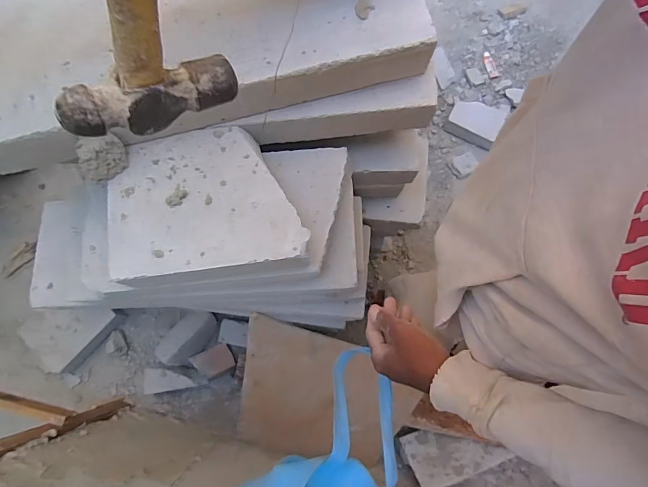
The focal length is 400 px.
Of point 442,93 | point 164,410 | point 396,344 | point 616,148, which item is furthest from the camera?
point 442,93

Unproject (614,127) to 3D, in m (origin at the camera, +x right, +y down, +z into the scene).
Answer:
(0.219, -0.088, 0.287)

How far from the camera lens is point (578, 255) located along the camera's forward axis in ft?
1.005

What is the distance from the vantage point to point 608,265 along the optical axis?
282mm

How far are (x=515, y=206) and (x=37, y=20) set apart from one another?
60.2 cm

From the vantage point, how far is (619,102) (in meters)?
0.282

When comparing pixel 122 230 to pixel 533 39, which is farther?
pixel 533 39

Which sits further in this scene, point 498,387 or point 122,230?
point 122,230

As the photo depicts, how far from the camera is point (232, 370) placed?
1316mm

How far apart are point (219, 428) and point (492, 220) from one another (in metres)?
1.209

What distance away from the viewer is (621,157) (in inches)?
11.12

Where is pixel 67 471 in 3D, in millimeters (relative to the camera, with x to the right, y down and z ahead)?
(-517, 461, 849)

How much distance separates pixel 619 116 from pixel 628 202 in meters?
0.066

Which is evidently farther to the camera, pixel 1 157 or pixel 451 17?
pixel 451 17

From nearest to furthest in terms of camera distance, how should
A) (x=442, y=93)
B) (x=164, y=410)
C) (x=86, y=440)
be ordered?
1. (x=86, y=440)
2. (x=164, y=410)
3. (x=442, y=93)

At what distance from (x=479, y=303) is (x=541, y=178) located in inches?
6.11

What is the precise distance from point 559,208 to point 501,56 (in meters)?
1.581

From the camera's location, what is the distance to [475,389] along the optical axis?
39.9 centimetres

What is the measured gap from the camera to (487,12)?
1678 mm

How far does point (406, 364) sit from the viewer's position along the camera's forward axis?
46.1cm

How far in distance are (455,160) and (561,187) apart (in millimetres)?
1213

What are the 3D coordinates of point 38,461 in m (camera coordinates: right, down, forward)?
(-0.576, 0.441, 0.854)

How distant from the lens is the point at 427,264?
141.6cm
